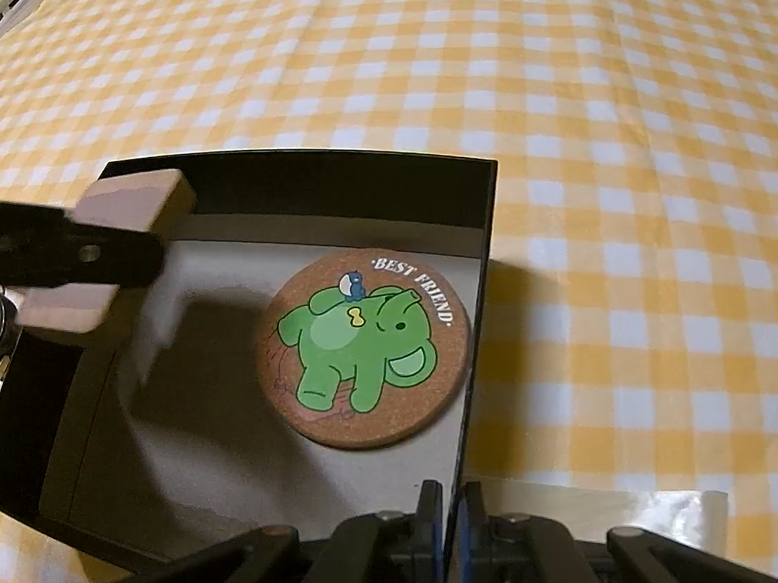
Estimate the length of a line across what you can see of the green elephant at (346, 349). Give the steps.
True size ≈ 6.0 cm
Opposite edges: (301, 363), (429, 326)
Size in the image = √((429 − 301)² + (363 − 326)²) = 133 px
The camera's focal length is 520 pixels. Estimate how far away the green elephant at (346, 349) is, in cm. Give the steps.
Depth = focal length × true size / size in the image = 520 × 6.0 / 133 = 23.5 cm
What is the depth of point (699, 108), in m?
0.308
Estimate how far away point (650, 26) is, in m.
0.349
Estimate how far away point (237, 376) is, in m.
0.231
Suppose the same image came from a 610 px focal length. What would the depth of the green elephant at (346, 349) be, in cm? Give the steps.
Depth = focal length × true size / size in the image = 610 × 6.0 / 133 = 27.5 cm
